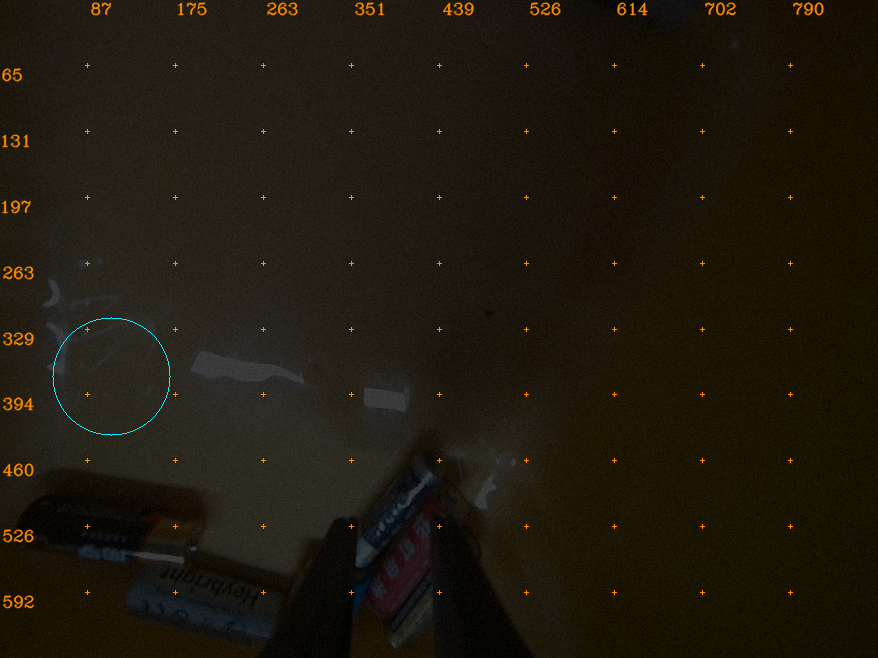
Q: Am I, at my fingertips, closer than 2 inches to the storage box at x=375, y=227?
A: No
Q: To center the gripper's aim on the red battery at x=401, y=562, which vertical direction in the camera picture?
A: Down in the wrist-cam view.
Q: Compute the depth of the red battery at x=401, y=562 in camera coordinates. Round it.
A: The camera is 5 inches from the red battery at x=401, y=562.
